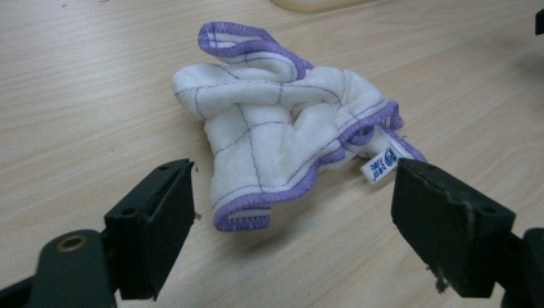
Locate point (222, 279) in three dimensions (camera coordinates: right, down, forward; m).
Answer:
(-0.022, 0.057, 0.125)

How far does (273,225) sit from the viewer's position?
0.478 feet

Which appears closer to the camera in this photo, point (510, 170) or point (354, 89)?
point (354, 89)

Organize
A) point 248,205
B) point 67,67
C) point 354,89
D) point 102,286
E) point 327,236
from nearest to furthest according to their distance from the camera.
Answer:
point 102,286 < point 248,205 < point 327,236 < point 354,89 < point 67,67

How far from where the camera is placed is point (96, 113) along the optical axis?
0.569 feet

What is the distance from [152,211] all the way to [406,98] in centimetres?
22.6

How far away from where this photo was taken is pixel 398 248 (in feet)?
0.486

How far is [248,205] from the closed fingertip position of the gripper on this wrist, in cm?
2.7

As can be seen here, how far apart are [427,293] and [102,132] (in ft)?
0.650

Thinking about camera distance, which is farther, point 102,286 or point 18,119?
point 18,119

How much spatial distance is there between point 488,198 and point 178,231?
0.275ft

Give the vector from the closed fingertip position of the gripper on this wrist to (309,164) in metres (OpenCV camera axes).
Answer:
(0.008, -0.001, 0.021)

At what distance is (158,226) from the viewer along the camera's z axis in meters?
0.071

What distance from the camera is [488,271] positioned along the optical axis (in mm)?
64

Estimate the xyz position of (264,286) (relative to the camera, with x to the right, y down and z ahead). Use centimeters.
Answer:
(-0.3, 6.1, 12.6)

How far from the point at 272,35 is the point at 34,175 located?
214 mm

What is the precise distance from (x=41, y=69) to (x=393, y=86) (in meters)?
0.269

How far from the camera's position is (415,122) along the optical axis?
21.6 cm

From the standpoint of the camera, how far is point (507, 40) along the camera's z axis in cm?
33.8

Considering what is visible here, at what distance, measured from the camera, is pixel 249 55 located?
0.509ft

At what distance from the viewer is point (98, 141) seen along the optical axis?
6.33 inches

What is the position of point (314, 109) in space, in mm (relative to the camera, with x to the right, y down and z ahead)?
(24, -23, 150)

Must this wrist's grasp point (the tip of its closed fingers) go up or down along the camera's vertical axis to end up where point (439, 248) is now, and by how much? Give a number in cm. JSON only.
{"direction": "down", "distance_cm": 1.8}

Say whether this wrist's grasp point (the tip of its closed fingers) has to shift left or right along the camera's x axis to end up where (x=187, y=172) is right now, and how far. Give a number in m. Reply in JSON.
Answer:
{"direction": "left", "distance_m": 0.038}

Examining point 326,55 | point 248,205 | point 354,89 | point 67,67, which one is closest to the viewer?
point 248,205

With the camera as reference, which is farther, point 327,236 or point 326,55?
point 326,55

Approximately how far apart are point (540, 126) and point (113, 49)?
359 mm
